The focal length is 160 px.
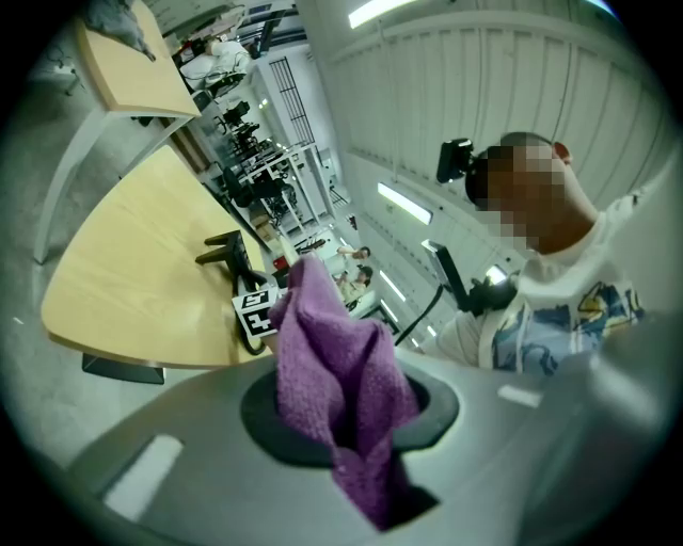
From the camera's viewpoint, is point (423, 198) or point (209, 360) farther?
point (423, 198)

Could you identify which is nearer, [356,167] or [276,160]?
[276,160]

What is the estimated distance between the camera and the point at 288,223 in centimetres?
486.4

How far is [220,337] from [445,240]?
2631mm

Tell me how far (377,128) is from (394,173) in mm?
767

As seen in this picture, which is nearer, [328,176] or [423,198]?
[423,198]

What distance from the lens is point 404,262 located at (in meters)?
3.507

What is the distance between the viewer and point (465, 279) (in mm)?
2119

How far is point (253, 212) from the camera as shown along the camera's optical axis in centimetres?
260.2

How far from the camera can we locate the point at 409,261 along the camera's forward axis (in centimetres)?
325.1

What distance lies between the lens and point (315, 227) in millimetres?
3727

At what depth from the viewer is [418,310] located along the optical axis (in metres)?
4.119

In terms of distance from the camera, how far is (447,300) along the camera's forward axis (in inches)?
105.12

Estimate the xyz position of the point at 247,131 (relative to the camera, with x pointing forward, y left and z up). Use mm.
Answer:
(3419, 2704, 3991)

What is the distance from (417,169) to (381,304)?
3.601 metres

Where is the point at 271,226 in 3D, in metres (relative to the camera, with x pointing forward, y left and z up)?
(2.647, 1.207, 0.753)

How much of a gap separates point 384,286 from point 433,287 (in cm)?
176.7

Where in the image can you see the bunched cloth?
(336, 369)
